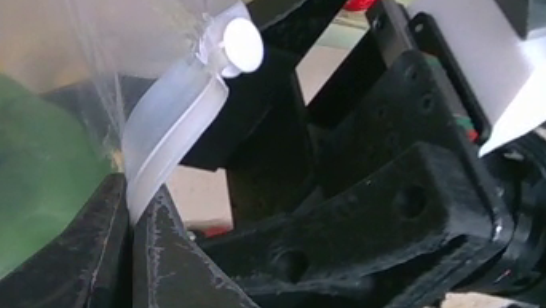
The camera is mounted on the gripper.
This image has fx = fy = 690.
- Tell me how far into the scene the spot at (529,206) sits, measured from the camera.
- 218 millimetres
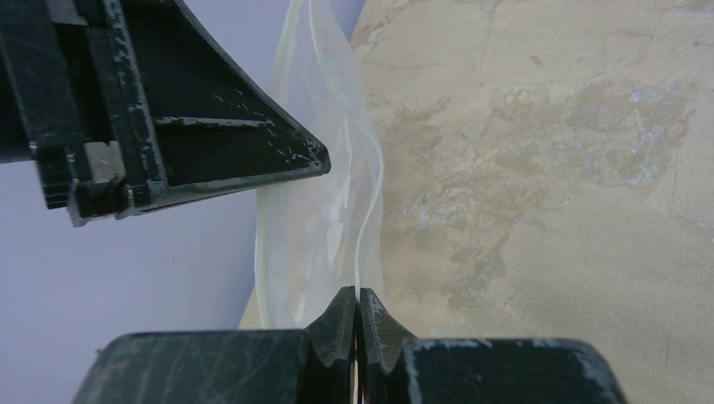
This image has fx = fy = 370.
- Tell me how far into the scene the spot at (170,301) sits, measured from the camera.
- 440 millimetres
